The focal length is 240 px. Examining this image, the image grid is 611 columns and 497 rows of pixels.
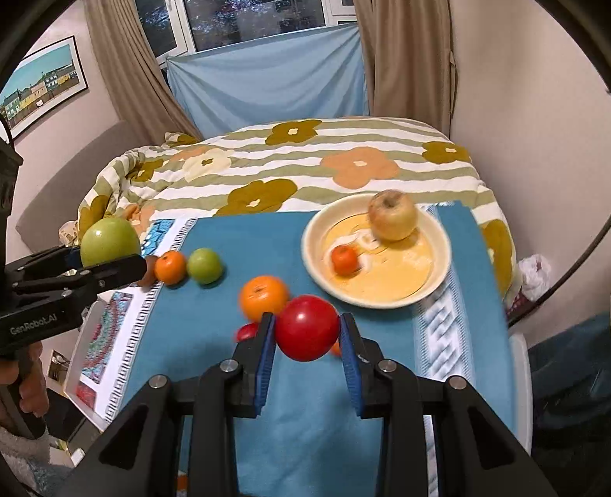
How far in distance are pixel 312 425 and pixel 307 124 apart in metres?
1.23

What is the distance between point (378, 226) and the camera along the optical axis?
12.03 inches

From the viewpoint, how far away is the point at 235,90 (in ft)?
4.22

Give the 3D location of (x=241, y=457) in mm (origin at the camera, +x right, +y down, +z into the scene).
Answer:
(-69, 219, 173)

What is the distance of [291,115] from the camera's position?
1423 mm

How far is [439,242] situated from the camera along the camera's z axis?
0.29 meters

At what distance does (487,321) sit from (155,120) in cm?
204.6

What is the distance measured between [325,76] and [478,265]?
1.45 meters

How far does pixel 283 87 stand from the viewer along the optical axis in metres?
1.28

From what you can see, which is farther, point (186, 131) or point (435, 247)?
point (186, 131)

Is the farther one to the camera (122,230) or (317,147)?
(317,147)

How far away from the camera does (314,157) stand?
0.90 m

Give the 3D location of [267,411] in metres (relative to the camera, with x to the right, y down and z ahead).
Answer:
(-0.042, 0.173, 0.210)

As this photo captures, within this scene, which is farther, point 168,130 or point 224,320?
point 168,130

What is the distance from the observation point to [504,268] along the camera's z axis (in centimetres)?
45.8

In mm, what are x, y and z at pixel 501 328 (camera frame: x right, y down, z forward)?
(244, 96, 210)

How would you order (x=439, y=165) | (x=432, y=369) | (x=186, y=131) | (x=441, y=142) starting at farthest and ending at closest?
(x=186, y=131), (x=441, y=142), (x=439, y=165), (x=432, y=369)

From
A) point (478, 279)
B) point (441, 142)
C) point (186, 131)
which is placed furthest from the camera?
point (186, 131)

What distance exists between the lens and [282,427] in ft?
0.64

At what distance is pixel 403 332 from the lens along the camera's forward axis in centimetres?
24.9

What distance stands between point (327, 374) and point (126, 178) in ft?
4.29

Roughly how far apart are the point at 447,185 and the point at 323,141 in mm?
560

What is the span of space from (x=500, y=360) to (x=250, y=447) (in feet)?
0.99
